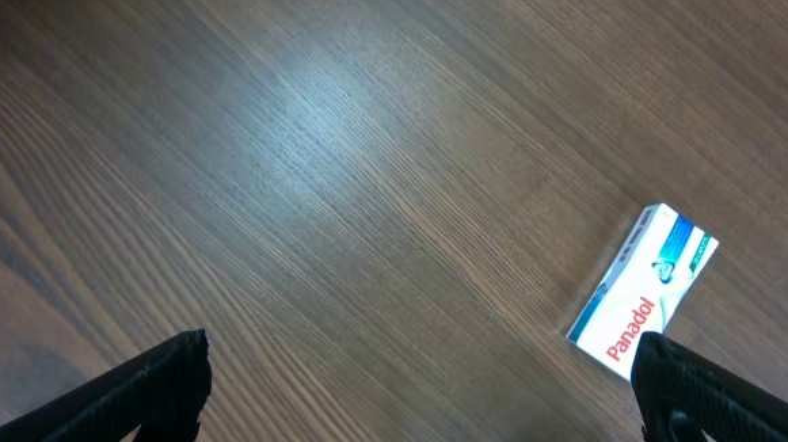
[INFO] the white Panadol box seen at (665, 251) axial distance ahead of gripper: 19.1 centimeters
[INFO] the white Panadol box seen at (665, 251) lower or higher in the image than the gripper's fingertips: higher
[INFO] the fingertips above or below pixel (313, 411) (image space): above
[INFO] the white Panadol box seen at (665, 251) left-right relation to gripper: right
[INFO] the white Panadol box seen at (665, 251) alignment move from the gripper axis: right: 17.1 centimeters and down: 9.8 centimeters
